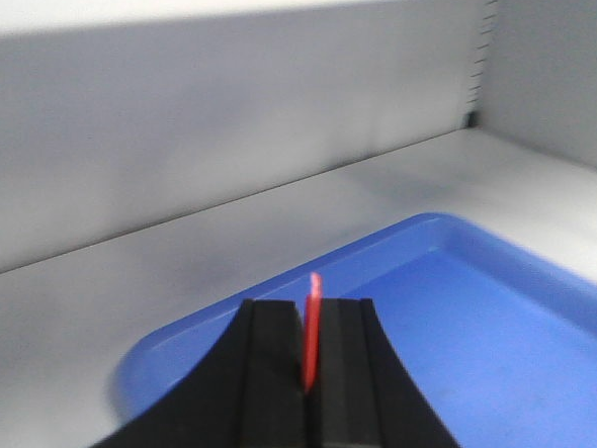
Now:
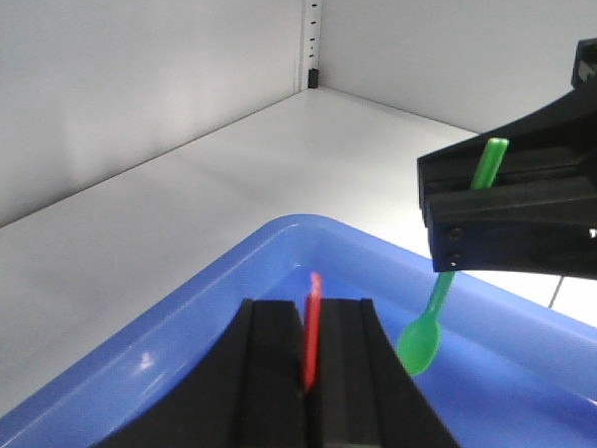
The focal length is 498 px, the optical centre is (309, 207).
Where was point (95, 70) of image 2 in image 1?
[311, 98]
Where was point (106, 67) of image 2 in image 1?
[318, 97]
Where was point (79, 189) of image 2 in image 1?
[284, 180]
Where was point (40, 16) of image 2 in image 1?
[287, 61]
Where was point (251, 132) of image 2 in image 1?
[411, 157]
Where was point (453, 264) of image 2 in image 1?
moved
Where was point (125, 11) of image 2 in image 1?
[338, 60]
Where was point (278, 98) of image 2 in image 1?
[438, 133]
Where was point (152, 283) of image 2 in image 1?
[330, 244]
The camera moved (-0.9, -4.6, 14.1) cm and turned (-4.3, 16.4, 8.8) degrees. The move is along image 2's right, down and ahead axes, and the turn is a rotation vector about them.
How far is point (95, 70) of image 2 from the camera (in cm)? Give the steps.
Same point in image 1: (311, 98)
Lens distortion: small
Corrected for the turn = (311, 98) rotated by (4.3, -16.4, -8.8) degrees = (142, 64)
Disparity in x = 142 - 95 = 47 px
Pixels from centre = 142 - 309 = -167 px
Depth = (focal length × move right - pixels from centre × move ahead) / disparity = (498 × (-0.9) - (-167) × 14.1) / 47 = (-448.2 - (-2354.7)) / 47 = 1906.5 / 47 = 40.6 cm
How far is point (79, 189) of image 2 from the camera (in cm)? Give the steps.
Same point in image 1: (284, 180)
Lens distortion: small
Corrected for the turn = (284, 180) rotated by (4.3, -16.4, -8.8) degrees = (127, 155)
Disparity in x = 127 - 79 = 48 px
Pixels from centre = 127 - 309 = -182 px
Depth = (focal length × move right - pixels from centre × move ahead) / disparity = (498 × (-0.9) - (-182) × 14.1) / 48 = (-448.2 - (-2566.2)) / 48 = 2118 / 48 = 44.1 cm
